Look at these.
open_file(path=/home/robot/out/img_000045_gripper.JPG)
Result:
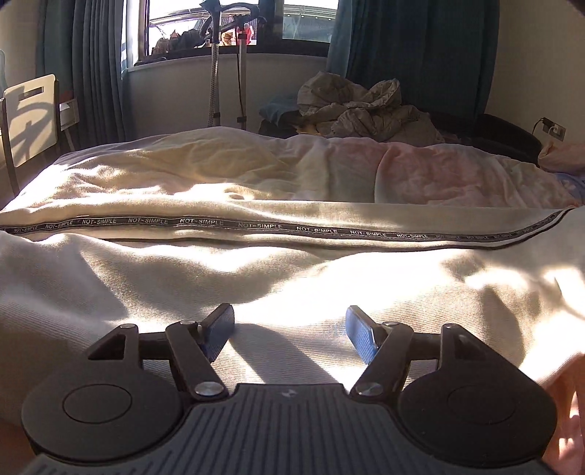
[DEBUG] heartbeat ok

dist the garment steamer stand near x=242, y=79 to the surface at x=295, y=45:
0.576 m
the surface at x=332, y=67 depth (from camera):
1.261 m
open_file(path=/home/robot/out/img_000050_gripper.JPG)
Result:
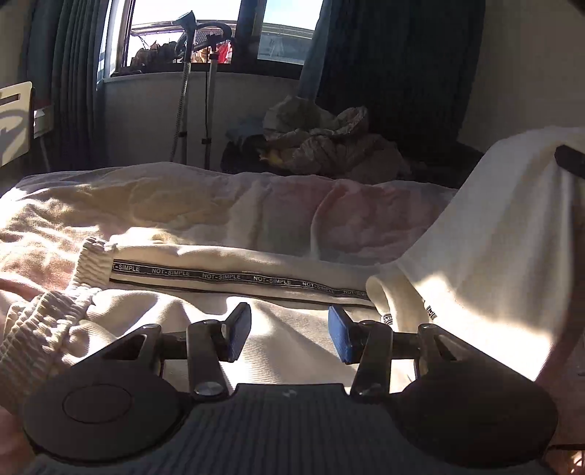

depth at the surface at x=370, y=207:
0.513 m
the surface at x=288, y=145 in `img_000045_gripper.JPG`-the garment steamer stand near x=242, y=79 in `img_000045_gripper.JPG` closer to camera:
The surface at x=288, y=145 in `img_000045_gripper.JPG`
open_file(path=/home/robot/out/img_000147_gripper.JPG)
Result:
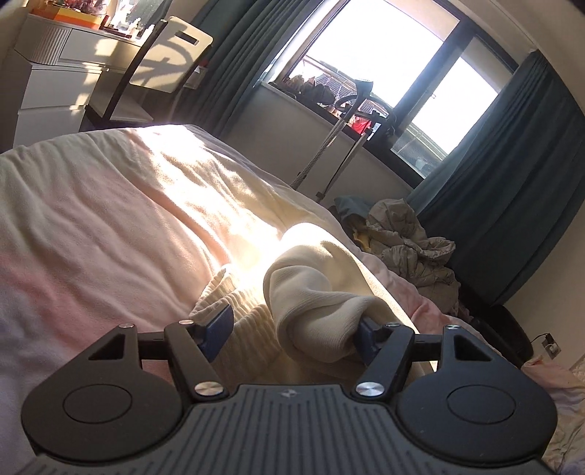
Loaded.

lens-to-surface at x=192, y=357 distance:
0.075 m
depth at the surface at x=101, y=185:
0.238 m
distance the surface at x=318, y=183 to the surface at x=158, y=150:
1.359 m
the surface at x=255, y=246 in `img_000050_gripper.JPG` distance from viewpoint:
0.354 m
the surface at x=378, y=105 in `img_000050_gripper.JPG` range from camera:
1.459 m
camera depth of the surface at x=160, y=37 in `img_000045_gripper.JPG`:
1.241 m
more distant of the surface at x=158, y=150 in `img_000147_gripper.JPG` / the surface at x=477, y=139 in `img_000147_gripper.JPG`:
The surface at x=477, y=139 in `img_000147_gripper.JPG`
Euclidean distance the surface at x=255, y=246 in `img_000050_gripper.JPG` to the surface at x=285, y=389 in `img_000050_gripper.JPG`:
0.298 m
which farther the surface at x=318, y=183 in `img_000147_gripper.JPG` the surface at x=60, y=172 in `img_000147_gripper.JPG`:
The surface at x=318, y=183 in `img_000147_gripper.JPG`
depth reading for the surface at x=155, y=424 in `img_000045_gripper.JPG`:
0.044 m
